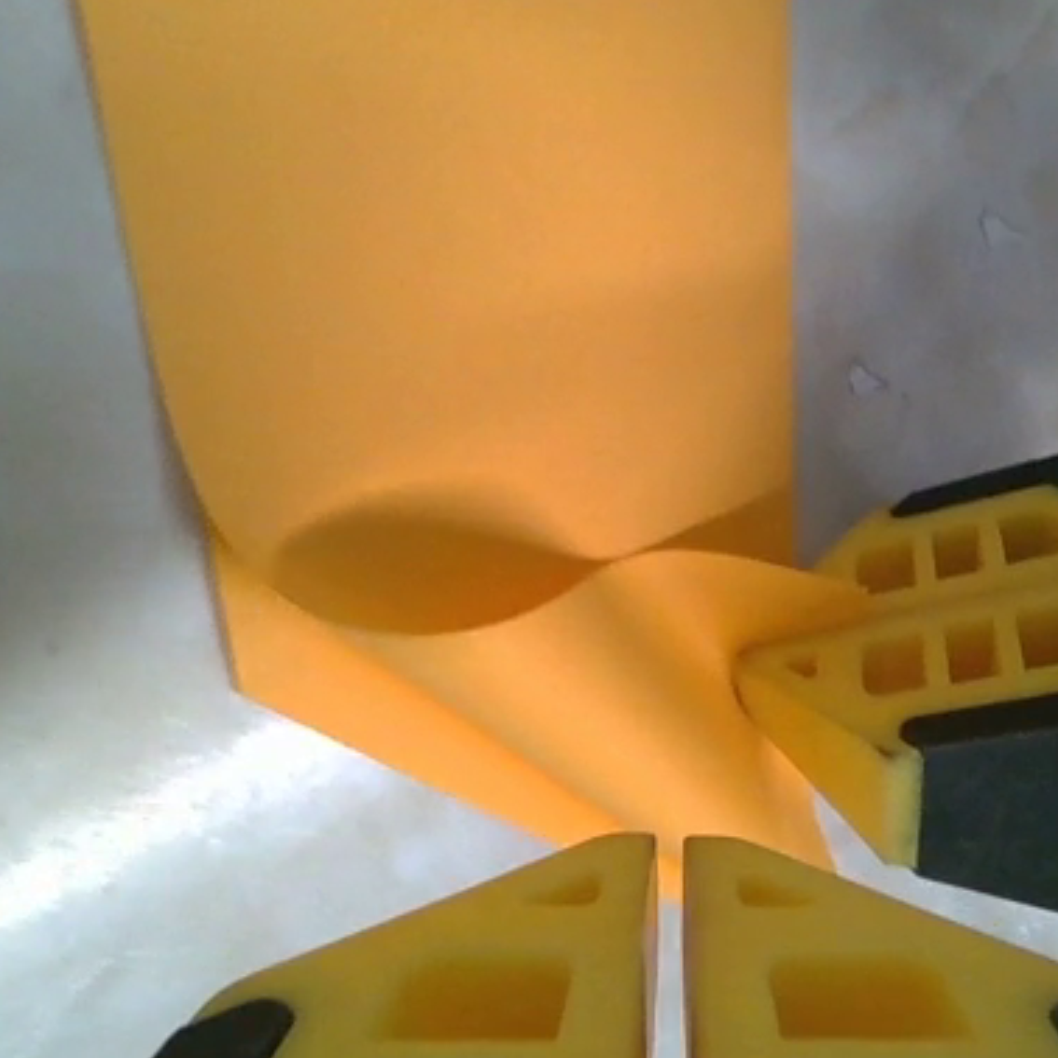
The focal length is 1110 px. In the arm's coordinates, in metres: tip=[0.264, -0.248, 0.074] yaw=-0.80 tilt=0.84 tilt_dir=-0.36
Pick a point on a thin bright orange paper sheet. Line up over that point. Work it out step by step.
Thin bright orange paper sheet: at (440, 65)
Spot straight below the gripper: (331, 722)
Gap right in the image ≈ 0.016 m
Gap up in the image ≈ 0.079 m
Image right, in the arm's axes = (cos(yaw), sin(yaw)) = (cos(-0.80), sin(-0.80)) = (0.697, -0.717)
Image up, in the arm's axes = (-sin(yaw), cos(yaw)) = (0.717, 0.697)
Move = gap right · image right + gap up · image up = 0.016 · (0.697, -0.717) + 0.079 · (0.717, 0.697) = (0.068, 0.044) m
New position = tip + move = (0.264, -0.248) + (0.068, 0.044) = (0.332, -0.204) m
Length of the move = √(0.068² + 0.044²) = 0.081 m
Lined up to begin with (within 0.02 m)? 0.081 ≥ 0.02, so no
